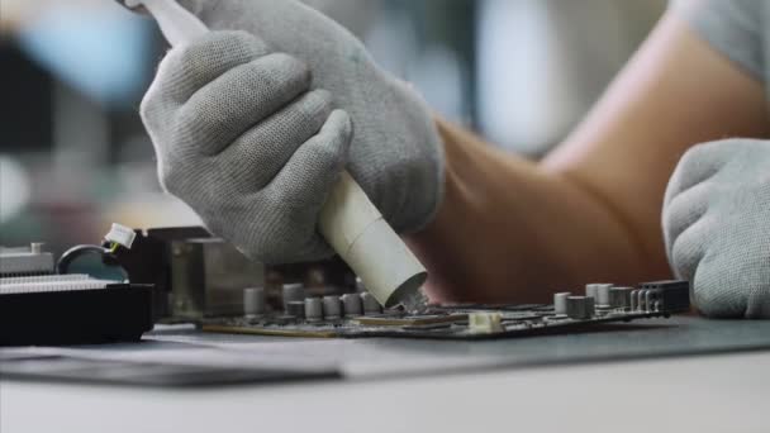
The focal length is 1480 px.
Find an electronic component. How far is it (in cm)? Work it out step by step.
Location: (465, 315)
Opposite edges: (203, 327), (685, 304)
Apparent size = √((685 - 203)² + (327 - 304)²) = 483 px
True size ≈ 28.0 cm
Distance from the camera = focal length · true size / apparent size = 1480 · 28.0 / 483 = 85.8 cm
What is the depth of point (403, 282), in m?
0.885
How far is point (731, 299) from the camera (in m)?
0.910
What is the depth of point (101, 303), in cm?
84.3
